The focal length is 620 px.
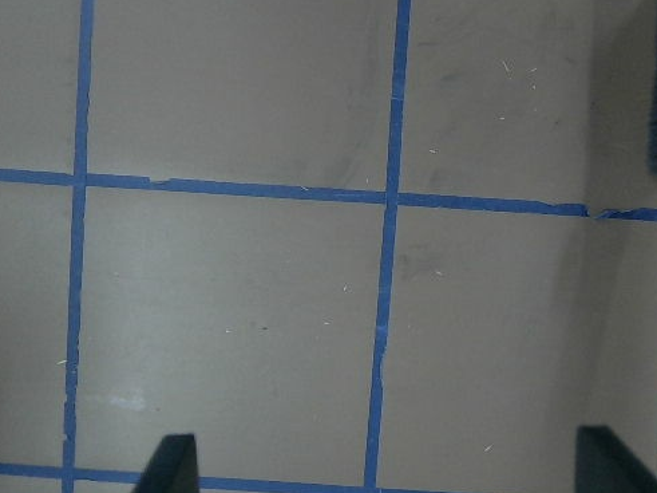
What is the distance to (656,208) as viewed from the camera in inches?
18.84

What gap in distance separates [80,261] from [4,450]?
0.169 meters

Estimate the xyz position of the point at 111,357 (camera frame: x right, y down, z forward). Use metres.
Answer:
(-0.173, 0.088, 0.502)

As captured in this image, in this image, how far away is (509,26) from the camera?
1.522ft

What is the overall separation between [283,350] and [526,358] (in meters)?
0.193

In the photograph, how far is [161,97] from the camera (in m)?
0.476

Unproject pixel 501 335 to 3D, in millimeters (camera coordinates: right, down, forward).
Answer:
(136, 70, 493)

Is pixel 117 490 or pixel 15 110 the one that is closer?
pixel 15 110

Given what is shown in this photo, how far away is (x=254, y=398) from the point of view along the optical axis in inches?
19.80

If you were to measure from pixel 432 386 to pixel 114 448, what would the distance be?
26.2 centimetres

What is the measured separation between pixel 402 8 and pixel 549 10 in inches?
4.39

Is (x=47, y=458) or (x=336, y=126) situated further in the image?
(x=47, y=458)

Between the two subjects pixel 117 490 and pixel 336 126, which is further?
pixel 117 490

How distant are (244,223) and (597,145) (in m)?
0.280

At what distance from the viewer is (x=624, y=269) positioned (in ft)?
1.590

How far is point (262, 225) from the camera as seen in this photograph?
0.487 meters

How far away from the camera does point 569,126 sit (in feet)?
1.549

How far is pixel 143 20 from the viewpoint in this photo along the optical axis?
18.47 inches

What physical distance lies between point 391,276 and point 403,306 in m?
0.025

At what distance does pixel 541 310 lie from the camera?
1.607 ft

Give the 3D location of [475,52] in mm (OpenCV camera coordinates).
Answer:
(112, -148, 467)
